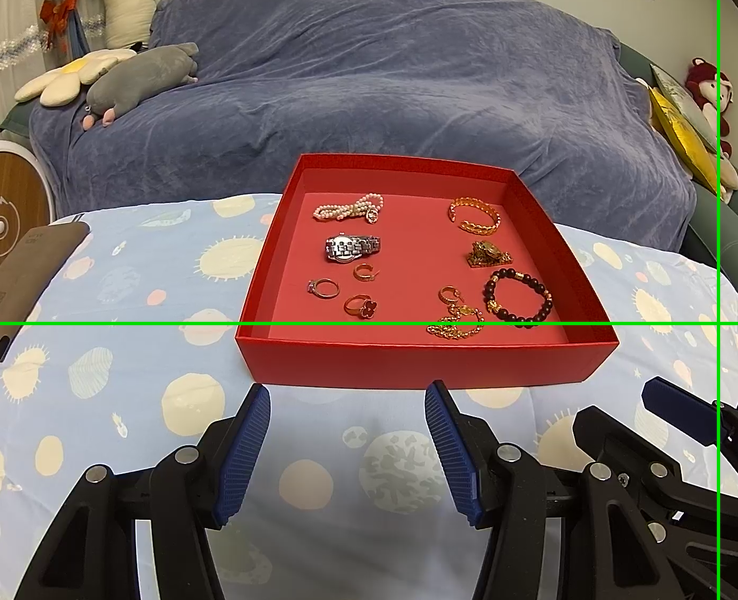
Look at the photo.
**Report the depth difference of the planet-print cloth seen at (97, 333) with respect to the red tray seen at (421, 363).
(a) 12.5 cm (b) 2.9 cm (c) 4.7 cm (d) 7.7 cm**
(b) 2.9 cm

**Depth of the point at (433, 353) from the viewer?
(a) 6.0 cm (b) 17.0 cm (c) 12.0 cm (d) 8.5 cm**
(b) 17.0 cm

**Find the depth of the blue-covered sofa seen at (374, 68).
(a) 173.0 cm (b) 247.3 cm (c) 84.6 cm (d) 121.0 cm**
(c) 84.6 cm

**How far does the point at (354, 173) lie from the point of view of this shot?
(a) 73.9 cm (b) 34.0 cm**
(b) 34.0 cm

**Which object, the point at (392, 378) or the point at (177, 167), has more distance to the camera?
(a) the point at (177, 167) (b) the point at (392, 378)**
(a) the point at (177, 167)

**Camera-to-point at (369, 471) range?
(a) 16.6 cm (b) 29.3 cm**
(a) 16.6 cm

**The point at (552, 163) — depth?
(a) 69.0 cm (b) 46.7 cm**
(a) 69.0 cm

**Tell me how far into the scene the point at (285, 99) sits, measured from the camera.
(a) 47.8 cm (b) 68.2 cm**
(b) 68.2 cm

